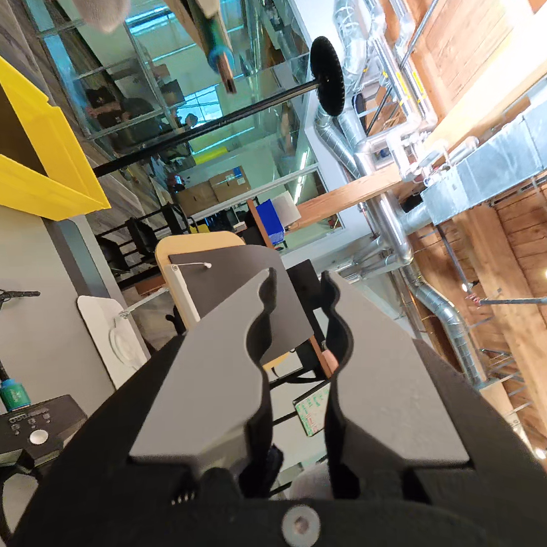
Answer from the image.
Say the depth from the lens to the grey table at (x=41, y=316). around 0.51 meters
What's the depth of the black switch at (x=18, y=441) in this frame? around 0.31 meters
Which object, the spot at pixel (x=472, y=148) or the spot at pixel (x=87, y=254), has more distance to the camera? the spot at pixel (x=472, y=148)
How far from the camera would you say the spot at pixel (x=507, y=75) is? around 1.95 meters
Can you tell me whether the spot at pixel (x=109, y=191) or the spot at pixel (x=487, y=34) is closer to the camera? the spot at pixel (x=487, y=34)
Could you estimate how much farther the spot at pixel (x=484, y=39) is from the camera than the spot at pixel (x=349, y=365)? around 2.56 meters
